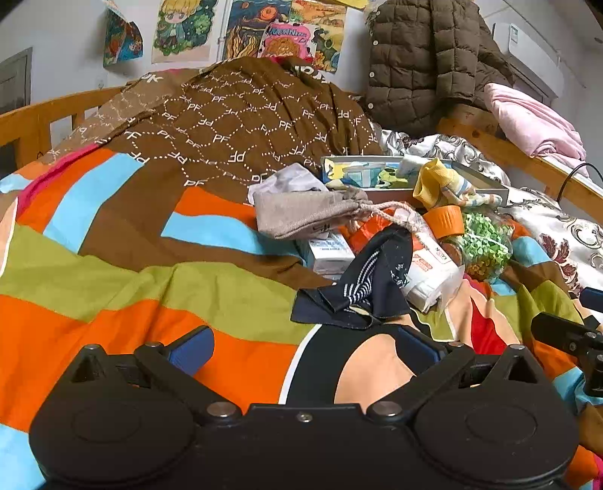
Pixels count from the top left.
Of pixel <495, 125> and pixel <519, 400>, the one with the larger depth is pixel <495, 125>.
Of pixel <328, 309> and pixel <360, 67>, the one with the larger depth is pixel <360, 67>.
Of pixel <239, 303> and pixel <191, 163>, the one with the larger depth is pixel <191, 163>.
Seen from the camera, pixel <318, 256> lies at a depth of 32.1 cm.
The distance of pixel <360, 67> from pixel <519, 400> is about 147.0 cm.
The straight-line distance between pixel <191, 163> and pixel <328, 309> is 35.1 cm.
